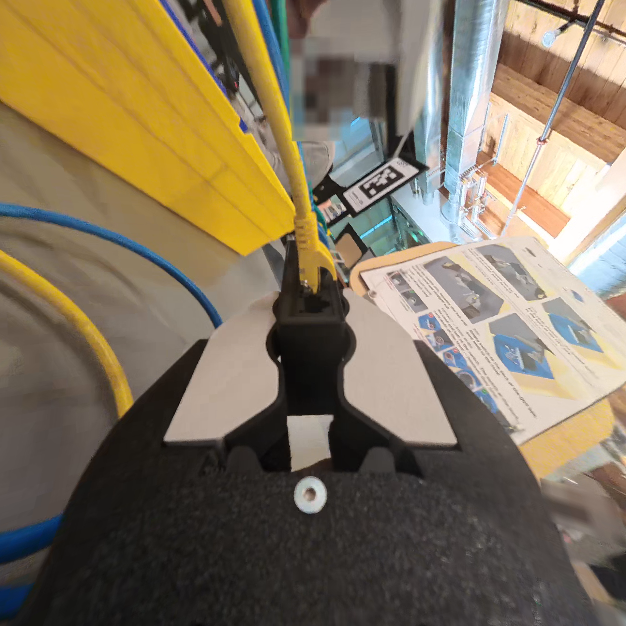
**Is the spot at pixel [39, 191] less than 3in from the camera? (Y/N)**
N.

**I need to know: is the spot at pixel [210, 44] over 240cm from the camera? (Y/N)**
N.

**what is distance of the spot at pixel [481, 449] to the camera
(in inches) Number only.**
2.4

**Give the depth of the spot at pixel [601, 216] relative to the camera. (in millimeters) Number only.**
2357

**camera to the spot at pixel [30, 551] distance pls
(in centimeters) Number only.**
7.9

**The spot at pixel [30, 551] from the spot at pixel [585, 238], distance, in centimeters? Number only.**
393.1

